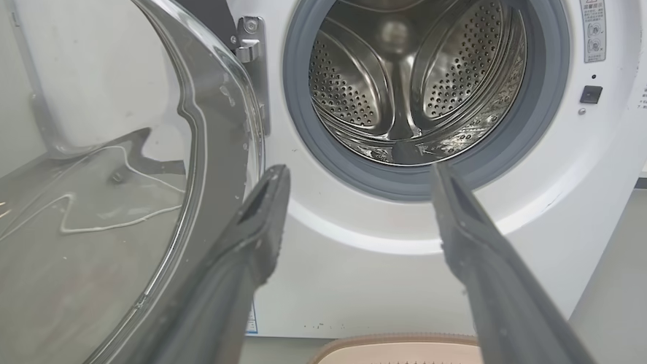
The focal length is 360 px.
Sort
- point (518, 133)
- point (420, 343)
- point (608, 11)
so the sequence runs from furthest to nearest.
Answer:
point (420, 343) → point (518, 133) → point (608, 11)

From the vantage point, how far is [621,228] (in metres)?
0.909

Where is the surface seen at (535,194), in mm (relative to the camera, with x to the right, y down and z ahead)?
(293, 19, 473)

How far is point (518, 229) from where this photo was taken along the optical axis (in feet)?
1.592

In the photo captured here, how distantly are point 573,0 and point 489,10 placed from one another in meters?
0.352

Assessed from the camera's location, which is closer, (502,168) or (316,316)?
(502,168)

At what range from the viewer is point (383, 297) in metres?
0.576

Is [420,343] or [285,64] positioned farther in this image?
[420,343]

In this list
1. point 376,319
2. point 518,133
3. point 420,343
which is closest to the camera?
point 518,133

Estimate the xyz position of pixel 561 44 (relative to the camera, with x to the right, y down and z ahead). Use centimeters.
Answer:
(27.1, -15.8, 37.1)

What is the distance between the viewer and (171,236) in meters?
0.328

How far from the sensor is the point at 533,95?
0.418 m

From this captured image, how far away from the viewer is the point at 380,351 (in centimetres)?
51.6

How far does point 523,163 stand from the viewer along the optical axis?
456mm

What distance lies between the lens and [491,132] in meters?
0.484

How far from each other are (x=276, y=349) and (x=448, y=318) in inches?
11.78

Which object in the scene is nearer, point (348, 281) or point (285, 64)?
point (285, 64)

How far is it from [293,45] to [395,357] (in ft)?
1.447

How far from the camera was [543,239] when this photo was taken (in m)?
0.492

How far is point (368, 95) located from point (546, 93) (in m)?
0.444

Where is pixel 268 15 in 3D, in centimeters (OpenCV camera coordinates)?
(-6.2, -18.5, 39.5)

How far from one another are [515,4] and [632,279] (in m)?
0.775

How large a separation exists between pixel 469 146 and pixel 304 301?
352mm
